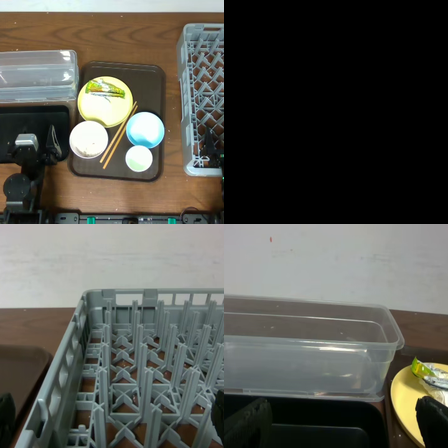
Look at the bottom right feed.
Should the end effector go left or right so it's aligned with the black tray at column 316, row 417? left
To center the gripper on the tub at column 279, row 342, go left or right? left
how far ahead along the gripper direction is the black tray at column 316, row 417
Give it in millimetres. 115 mm
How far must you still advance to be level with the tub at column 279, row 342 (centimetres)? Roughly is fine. 15 cm
